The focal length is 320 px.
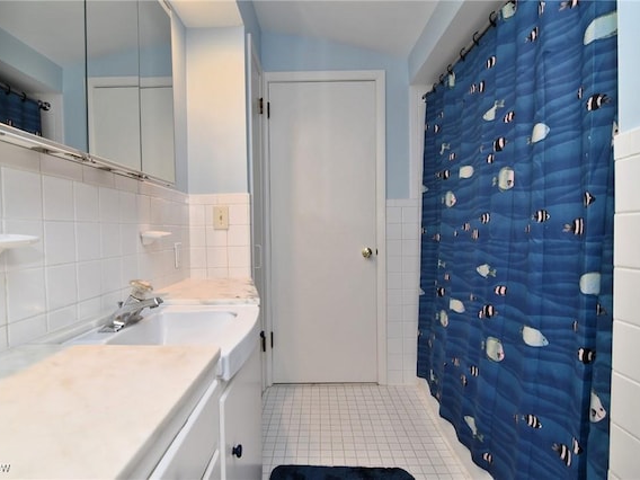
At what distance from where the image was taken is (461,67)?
1625mm

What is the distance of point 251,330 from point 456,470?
50.9 inches

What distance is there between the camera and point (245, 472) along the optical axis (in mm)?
892

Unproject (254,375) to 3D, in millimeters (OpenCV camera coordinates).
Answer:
(-221, 451, 1038)

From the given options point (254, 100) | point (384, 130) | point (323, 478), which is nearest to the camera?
point (323, 478)

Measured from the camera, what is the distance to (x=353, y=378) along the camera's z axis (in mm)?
2220

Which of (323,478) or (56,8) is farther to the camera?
(323,478)

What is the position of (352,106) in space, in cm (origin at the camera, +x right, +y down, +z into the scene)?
(22, -92, 218)

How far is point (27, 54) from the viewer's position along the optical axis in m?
0.66

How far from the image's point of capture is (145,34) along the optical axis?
1.20m

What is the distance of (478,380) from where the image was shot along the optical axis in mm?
1338

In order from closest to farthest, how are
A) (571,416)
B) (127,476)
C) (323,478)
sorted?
(127,476), (571,416), (323,478)

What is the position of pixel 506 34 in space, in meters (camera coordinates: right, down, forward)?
(0.70, -0.78, 1.23)

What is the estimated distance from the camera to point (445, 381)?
166cm

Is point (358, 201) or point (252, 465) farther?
point (358, 201)

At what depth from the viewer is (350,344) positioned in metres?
2.21

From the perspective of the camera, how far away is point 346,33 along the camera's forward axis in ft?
6.63

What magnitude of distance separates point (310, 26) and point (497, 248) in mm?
1755

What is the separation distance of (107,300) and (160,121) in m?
0.78

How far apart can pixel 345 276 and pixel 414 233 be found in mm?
557

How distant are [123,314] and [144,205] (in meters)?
0.48

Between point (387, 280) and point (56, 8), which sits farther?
point (387, 280)

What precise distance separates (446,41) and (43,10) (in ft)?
5.35
